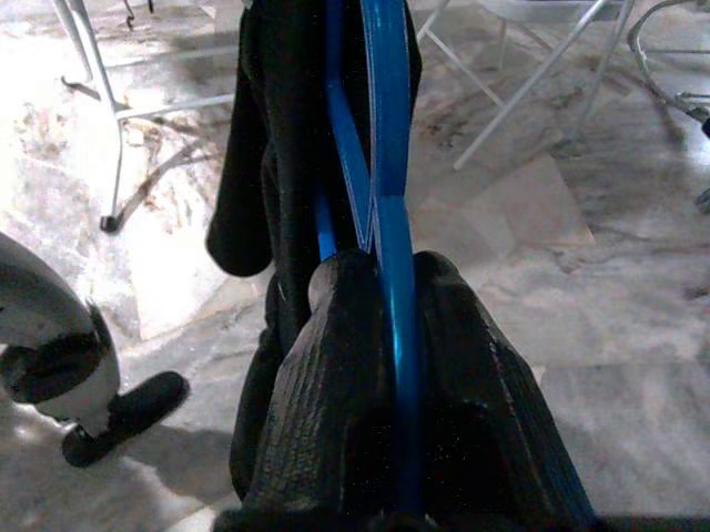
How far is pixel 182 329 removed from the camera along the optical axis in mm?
831

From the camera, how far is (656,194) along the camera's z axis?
118.4 centimetres

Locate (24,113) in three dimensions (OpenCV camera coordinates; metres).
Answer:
(-0.828, -0.373, 1.130)

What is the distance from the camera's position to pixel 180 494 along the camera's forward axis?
67.7cm

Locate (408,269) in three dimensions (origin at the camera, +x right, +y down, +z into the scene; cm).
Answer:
(0.9, 0.1, 7.4)

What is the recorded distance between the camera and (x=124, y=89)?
4.021 ft

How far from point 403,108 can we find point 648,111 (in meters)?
1.696

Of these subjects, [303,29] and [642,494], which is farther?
[642,494]

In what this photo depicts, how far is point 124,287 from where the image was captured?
870 millimetres

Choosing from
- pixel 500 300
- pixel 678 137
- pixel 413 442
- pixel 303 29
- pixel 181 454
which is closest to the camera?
pixel 413 442

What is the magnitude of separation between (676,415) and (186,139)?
1210 millimetres

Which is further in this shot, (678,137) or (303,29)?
(678,137)

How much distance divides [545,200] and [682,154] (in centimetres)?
52.9

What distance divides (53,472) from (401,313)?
81.9cm

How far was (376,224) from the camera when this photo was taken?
3.12 inches

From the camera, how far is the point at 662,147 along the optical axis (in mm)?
1312

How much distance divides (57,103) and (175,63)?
33.7 cm

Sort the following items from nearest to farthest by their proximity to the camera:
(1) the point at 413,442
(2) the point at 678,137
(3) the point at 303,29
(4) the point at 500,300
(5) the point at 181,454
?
(1) the point at 413,442 → (3) the point at 303,29 → (5) the point at 181,454 → (4) the point at 500,300 → (2) the point at 678,137

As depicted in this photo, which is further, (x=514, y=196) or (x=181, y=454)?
(x=514, y=196)

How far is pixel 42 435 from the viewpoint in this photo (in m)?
0.702

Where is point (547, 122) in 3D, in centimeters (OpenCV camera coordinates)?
(57.3, -41.3, 132.7)

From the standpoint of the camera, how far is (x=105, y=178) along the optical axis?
102.8 cm

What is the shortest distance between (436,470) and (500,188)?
1149 mm
